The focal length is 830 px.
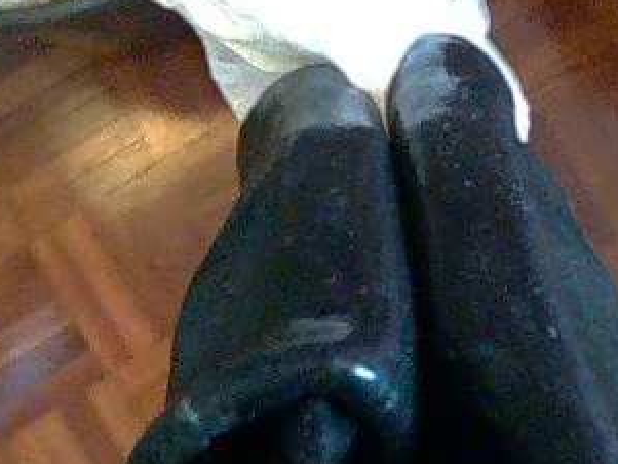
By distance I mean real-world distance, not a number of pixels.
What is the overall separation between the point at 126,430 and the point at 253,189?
0.650 m

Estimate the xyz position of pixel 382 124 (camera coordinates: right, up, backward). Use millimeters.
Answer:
(7, 10, -79)

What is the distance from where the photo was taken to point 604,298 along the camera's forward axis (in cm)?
6.1

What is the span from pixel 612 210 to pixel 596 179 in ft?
0.096

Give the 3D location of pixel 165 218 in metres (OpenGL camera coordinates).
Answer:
(-0.114, 0.012, -0.676)

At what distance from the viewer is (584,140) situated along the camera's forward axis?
69.2cm

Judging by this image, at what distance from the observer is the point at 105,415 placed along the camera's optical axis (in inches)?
27.01

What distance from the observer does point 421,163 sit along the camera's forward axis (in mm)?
67

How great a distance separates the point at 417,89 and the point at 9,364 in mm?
665

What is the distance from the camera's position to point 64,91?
0.672 meters

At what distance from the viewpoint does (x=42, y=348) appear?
0.685 meters

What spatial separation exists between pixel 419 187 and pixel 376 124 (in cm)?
1.3

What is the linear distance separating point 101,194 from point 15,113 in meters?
0.094

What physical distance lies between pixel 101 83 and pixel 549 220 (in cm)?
64.7

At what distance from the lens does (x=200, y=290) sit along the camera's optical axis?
2.54 inches

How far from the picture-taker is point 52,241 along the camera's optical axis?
67.9cm

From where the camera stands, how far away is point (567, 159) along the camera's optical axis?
69.3 cm

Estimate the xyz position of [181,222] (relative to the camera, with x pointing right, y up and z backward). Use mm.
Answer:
(-101, 9, -675)
